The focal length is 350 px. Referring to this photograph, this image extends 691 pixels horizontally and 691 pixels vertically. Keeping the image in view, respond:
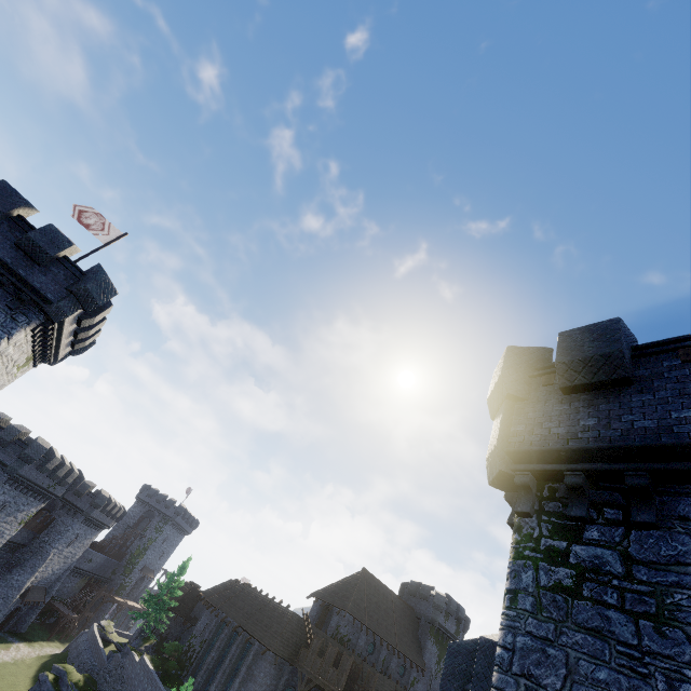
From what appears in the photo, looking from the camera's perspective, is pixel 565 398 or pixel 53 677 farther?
pixel 53 677

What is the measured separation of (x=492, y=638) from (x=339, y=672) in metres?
25.4

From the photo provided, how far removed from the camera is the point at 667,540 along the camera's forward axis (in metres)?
5.49

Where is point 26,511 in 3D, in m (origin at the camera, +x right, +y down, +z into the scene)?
(-33.73, 17.52, 36.53)

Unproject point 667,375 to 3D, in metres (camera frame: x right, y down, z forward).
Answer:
(6.48, 0.60, 6.94)

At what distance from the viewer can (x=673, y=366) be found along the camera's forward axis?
7.00 meters

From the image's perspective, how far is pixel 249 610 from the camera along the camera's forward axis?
3597cm

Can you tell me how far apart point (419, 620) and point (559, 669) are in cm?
5417

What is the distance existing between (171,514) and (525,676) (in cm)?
8318

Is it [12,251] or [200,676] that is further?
[200,676]

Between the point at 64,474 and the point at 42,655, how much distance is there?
24801 millimetres

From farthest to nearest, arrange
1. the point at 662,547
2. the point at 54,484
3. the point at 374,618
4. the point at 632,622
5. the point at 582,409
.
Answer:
the point at 374,618 → the point at 54,484 → the point at 582,409 → the point at 662,547 → the point at 632,622

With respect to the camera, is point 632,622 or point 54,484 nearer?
point 632,622

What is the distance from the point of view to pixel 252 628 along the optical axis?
32.9 metres

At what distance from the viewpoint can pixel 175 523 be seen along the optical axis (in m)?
72.8

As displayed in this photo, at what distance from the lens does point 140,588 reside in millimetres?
69938

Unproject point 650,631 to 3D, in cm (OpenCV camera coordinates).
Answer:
(433, 406, 491)

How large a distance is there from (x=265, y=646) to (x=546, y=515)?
112 ft

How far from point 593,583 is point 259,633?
36.8m

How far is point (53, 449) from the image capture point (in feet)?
115

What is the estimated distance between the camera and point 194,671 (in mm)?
34062

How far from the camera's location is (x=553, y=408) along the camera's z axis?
8.13m

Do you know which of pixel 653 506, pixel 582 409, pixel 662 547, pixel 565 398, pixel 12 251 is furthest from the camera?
pixel 12 251
